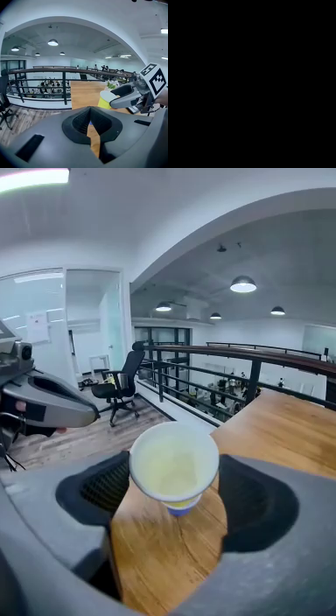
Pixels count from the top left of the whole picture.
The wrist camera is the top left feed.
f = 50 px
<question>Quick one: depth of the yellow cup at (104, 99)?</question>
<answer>156 millimeters.</answer>
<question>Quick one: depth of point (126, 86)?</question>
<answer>159 millimeters.</answer>
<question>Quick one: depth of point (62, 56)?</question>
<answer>4925 millimeters.</answer>
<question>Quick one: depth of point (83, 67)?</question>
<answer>6229 millimeters.</answer>
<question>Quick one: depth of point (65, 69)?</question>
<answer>973 millimeters.</answer>
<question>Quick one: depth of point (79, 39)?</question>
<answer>3318 millimeters.</answer>
